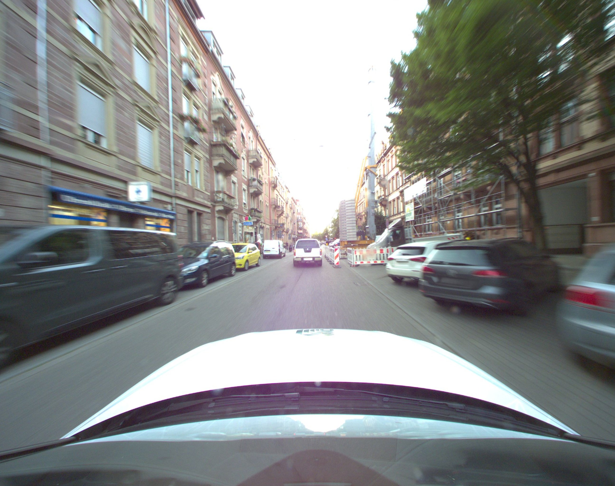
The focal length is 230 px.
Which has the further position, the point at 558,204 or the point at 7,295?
the point at 558,204

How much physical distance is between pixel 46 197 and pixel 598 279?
11.3 metres

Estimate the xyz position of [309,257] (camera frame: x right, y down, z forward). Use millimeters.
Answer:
(-151, 952, 13952)

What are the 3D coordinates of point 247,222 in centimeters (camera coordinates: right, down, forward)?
(-666, -197, 2366)

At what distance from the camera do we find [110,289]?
4.09 metres

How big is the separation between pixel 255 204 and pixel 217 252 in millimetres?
20706

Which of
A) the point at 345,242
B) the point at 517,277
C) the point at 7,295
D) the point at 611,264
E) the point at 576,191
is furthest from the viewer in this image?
the point at 345,242

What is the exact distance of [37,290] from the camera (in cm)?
310

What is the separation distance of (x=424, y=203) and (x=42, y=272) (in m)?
28.6

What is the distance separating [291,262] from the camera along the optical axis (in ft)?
59.1

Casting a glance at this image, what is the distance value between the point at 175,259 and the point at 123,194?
18.3 ft

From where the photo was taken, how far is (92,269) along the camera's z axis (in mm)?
3800

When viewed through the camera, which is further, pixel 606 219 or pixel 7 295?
pixel 606 219

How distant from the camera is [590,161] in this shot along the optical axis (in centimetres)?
1017

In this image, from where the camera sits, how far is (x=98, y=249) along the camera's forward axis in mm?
4028

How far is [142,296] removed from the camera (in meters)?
4.94

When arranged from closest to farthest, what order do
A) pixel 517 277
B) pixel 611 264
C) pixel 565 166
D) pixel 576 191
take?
1. pixel 611 264
2. pixel 517 277
3. pixel 565 166
4. pixel 576 191

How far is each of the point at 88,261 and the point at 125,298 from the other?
100cm

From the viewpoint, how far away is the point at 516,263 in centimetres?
460

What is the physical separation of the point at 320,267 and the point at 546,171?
12.8m

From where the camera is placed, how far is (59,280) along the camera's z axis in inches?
131

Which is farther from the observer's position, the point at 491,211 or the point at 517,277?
the point at 491,211

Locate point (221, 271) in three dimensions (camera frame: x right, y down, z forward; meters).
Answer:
(-3.76, 1.24, 9.57)
